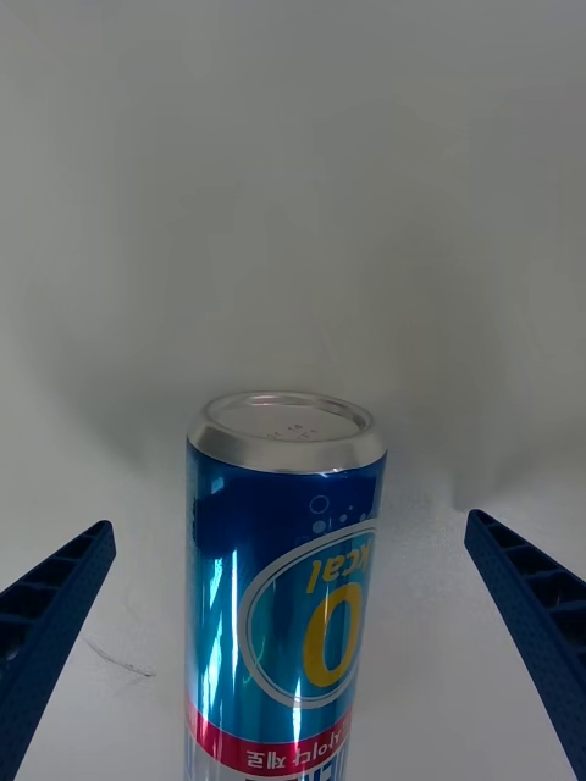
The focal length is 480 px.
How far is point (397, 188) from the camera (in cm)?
13.3
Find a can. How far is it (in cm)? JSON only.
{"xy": [287, 586], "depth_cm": 11.1}
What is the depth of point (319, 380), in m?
0.150
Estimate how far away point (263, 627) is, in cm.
11.4
